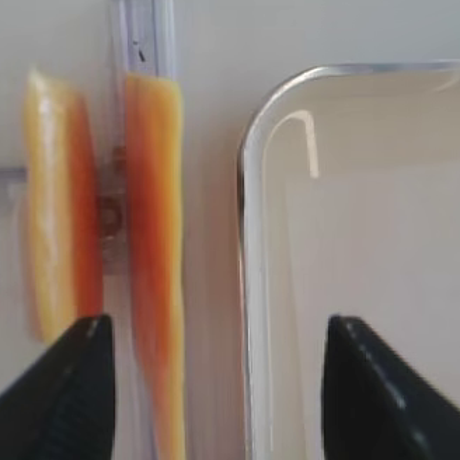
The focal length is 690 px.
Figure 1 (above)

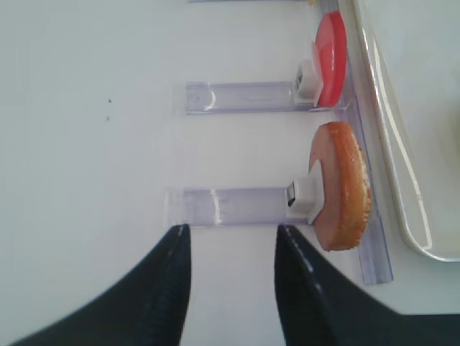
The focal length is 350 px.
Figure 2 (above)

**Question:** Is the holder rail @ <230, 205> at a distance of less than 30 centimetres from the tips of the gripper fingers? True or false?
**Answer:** true

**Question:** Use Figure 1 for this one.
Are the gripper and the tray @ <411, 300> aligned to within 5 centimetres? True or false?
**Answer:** false

